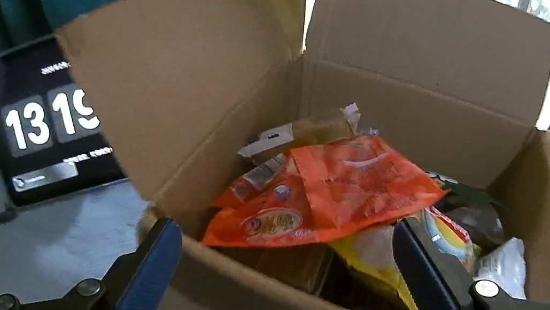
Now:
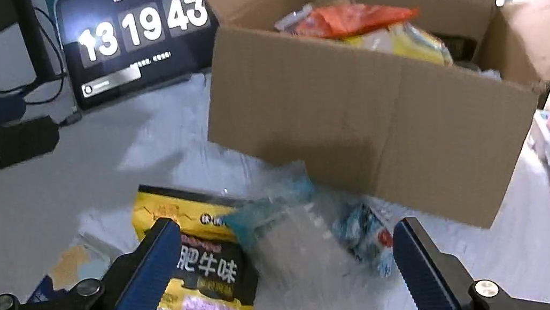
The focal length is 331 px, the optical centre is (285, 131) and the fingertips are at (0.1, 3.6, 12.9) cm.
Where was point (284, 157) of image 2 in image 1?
out of view
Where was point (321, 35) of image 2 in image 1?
[297, 224]
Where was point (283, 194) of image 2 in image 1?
out of view
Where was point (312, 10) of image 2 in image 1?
[291, 149]
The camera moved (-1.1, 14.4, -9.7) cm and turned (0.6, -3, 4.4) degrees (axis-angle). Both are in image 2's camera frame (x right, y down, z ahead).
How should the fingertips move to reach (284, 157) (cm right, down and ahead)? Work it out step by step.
In image 1: out of view, so can't triangulate
Depth ≈ 27.8 cm
Right of the camera = (x - centre x) · depth / focal length = (284 - 285) · 27.8 / 331 = -0.1 cm
Down from the camera = (y - centre y) · depth / focal length = (157 - 131) · 27.8 / 331 = 2.2 cm
From the fingertips = (right, down, depth) - fingertips = (-0.1, 2.2, 27.8) - (0.1, 3.6, 12.9) = (-0.2, -1.4, 14.9) cm
Would closing now pinch that exact spot? no
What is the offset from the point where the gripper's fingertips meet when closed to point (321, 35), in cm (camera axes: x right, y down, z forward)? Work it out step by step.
In image 1: (297, 224)
Lens distortion: small
Without the rotation = (297, 224) rotated by (-0.6, 3, -4.4) degrees = (322, 226)
Parallax in y = 226 - 35 = 191 px
Pixels from centre = 226 - 131 = 95 px
Depth = (focal length · move down - pixels from centre · move ahead) / parallax = (331 · 14.4 - 95 · (-9.7)) / 191 = (4766.4 - (-921.5)) / 191 = 5687.9 / 191 = 29.8 cm
Right of the camera ≈ 3.3 cm
Down from the camera ≈ -9.0 cm
From the fingertips = (right, down, depth) - fingertips = (3.3, -9.0, 29.8) - (0.1, 3.6, 12.9) = (3.2, -12.6, 16.9) cm
Would closing now pinch that exact spot? no
